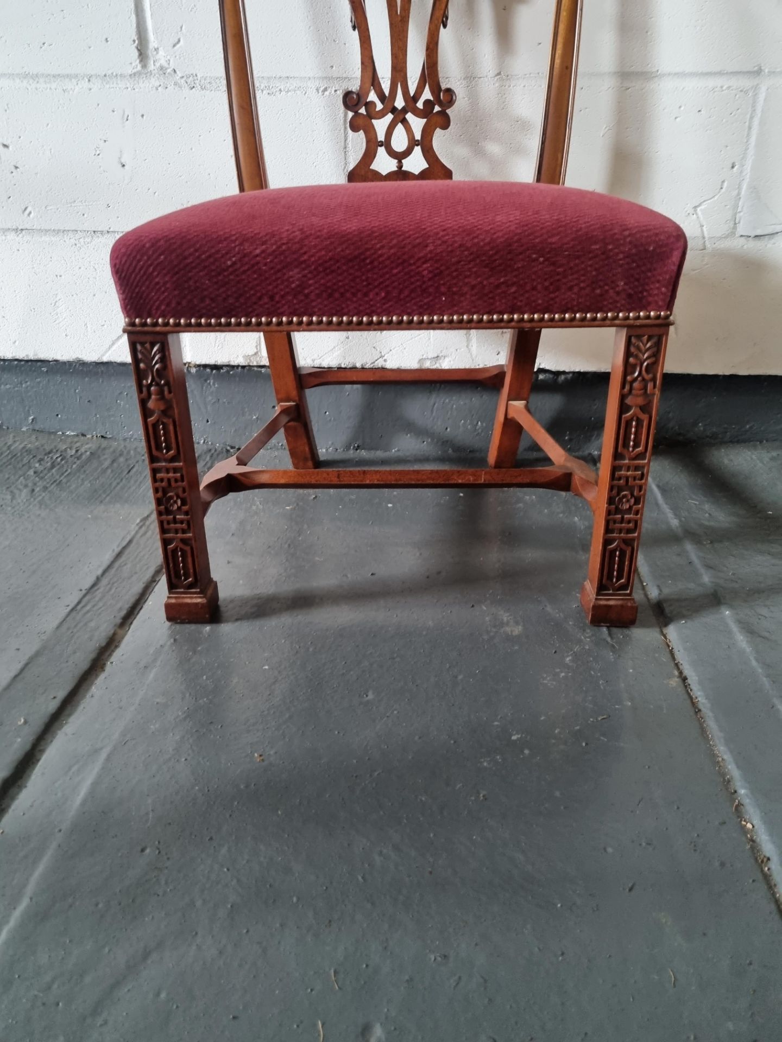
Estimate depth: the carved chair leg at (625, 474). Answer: About 1060 mm
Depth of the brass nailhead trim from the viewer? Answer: About 963 mm
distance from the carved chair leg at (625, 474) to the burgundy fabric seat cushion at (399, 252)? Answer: About 349 mm
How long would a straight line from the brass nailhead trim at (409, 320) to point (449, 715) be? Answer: About 406 mm
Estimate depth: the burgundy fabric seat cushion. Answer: About 930 mm
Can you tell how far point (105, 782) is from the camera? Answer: About 927 mm
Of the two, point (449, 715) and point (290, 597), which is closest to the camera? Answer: Point (449, 715)
